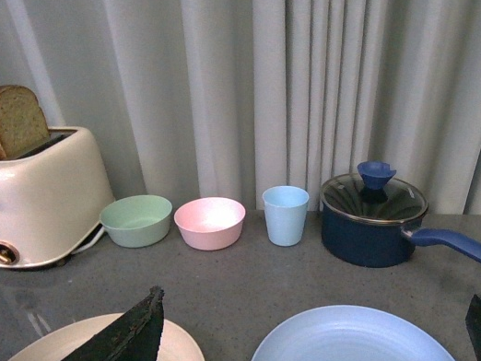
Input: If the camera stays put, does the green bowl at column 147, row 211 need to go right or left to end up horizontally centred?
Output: Right
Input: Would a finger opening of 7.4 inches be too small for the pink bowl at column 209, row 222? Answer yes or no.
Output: No
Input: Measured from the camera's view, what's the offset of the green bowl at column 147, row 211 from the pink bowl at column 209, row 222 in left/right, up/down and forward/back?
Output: Left 4.5 inches, up 0.8 inches and forward 0.3 inches
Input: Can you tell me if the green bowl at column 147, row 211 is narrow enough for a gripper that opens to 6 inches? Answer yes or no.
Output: Yes
